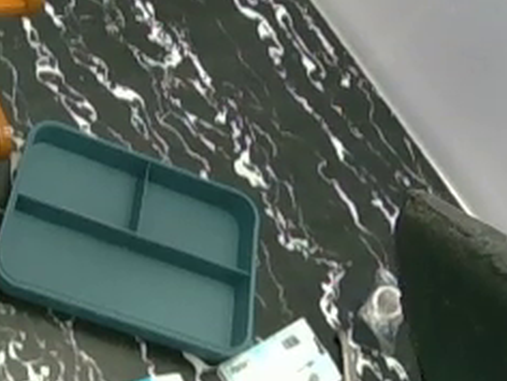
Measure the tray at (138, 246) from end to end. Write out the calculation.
Actual span ≈ 21.7 cm
Edges: (9, 200), (255, 283)
Apparent span = √((255 - 9)² + (283 - 200)²) = 260 px
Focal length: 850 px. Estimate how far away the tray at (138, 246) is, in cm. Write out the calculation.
Depth = focal length · actual span / apparent span = 850 · 21.7 / 260 = 70.9 cm
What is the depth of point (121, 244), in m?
0.70
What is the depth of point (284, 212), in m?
0.80
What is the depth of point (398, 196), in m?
0.88
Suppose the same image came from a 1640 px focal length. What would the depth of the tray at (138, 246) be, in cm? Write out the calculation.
Depth = focal length · actual span / apparent span = 1640 · 21.7 / 260 = 136.9 cm
